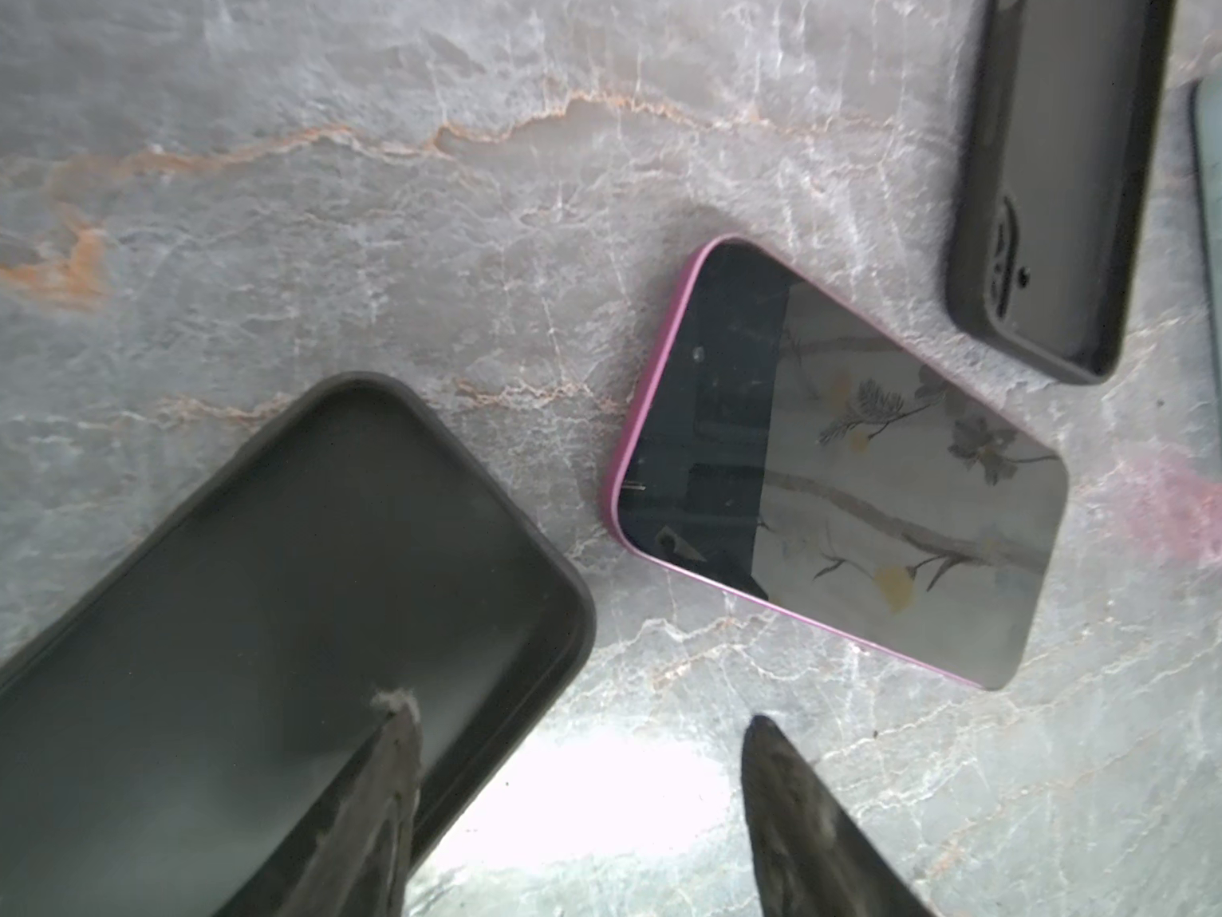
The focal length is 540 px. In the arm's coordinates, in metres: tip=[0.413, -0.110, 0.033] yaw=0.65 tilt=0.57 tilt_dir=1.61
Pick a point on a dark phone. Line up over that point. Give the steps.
Dark phone: at (348, 572)
Where the gripper would land: (540, 684)
Gap right in the image ≈ -0.037 m
Gap up in the image ≈ 0.026 m
Image right, in the arm's axes = (cos(yaw), sin(yaw)) = (cos(0.65), sin(0.65)) = (0.796, 0.605)
Image up, in the arm's axes = (-sin(yaw), cos(yaw)) = (-0.605, 0.796)
Move = gap right · image right + gap up · image up = -0.037 · (0.796, 0.605) + 0.026 · (-0.605, 0.796) = (-0.045, -0.002) m
Target = tip + move = (0.413, -0.110) + (-0.045, -0.002) = (0.368, -0.112) m
Length of the move = √((-0.045)² + (-0.002)²) = 0.045 m
Lined up to begin with (within 0.02 m)? 0.045 ≥ 0.02, so no
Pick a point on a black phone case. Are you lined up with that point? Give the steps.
Black phone case: at (1077, 33)
Where the gripper would land: (540, 684)
Gap right in the image ≈ 0.176 m
Gap up in the image ≈ 0.169 m
Image right, in the arm's axes = (cos(yaw), sin(yaw)) = (cos(0.65), sin(0.65)) = (0.796, 0.605)
Image up, in the arm's axes = (-sin(yaw), cos(yaw)) = (-0.605, 0.796)
Move = gap right · image right + gap up · image up = 0.176 · (0.796, 0.605) + 0.169 · (-0.605, 0.796) = (0.038, 0.241) m
Target = tip + move = (0.413, -0.110) + (0.038, 0.241) = (0.451, 0.131) m
Length of the move = √(0.038² + 0.241²) = 0.244 m
Lined up (within 0.02 m)? 0.244 ≥ 0.02, so no
